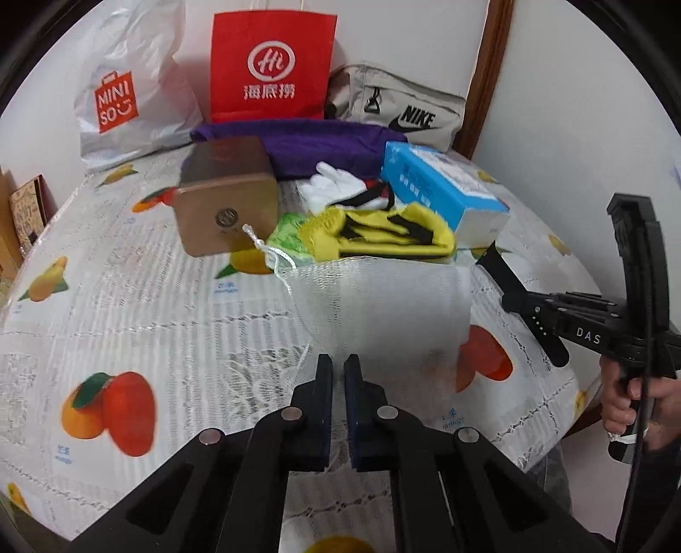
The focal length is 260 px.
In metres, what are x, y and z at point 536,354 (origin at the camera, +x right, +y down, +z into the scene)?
(0.176, 0.052, 0.177)

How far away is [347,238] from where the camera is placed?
15.3 centimetres

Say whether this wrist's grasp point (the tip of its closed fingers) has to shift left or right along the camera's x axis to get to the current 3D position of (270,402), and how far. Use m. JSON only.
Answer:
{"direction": "left", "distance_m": 0.036}

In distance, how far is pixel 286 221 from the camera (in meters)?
0.194

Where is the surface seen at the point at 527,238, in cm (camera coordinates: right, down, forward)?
(30.0, -9.0, 32.4)

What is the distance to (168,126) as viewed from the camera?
312 mm

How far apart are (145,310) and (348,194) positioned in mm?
209

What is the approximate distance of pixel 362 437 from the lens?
0.068 metres

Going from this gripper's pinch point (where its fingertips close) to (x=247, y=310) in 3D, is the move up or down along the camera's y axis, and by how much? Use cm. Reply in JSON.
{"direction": "up", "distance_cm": 2.5}

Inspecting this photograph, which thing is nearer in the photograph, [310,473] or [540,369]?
[310,473]

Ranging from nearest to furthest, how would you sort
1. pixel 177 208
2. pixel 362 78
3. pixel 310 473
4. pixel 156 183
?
1. pixel 310 473
2. pixel 177 208
3. pixel 156 183
4. pixel 362 78

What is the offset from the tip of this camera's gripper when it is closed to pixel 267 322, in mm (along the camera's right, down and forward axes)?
(-44, -18, 34)

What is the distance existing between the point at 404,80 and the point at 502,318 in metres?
0.535

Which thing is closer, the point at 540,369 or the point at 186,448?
the point at 186,448

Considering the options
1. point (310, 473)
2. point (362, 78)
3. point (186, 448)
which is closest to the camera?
point (186, 448)

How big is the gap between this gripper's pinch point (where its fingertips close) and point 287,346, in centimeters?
3.9

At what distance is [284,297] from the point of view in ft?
0.588

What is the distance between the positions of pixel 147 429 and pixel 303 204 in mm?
245

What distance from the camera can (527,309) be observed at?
181 millimetres

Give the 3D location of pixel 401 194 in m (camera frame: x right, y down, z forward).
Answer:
(0.081, -0.126, 0.303)

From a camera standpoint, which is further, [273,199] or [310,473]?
[273,199]

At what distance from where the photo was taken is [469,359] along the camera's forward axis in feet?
0.545

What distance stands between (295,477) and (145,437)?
8.6 centimetres

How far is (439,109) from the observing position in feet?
1.532

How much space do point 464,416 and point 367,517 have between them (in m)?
0.085

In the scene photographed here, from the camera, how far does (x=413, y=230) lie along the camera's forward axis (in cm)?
16.5

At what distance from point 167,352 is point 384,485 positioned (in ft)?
0.483
